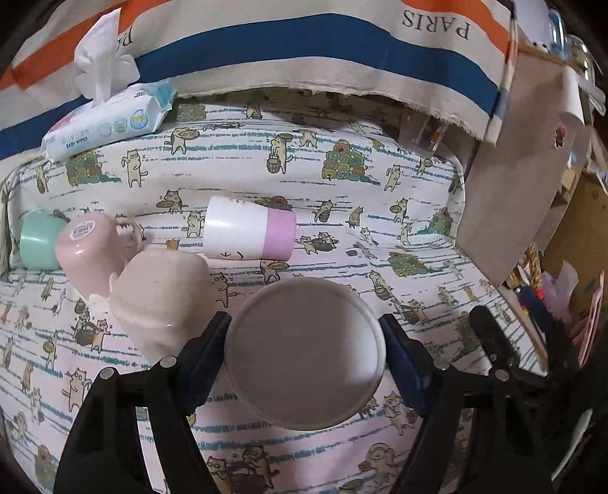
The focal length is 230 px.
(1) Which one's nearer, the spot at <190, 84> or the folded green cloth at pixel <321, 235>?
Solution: Can't see any folded green cloth
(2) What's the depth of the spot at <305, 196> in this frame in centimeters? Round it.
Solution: Approximately 34 cm
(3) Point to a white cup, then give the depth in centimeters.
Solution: <304, 353>, 9 cm
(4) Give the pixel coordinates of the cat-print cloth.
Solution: <342, 212>
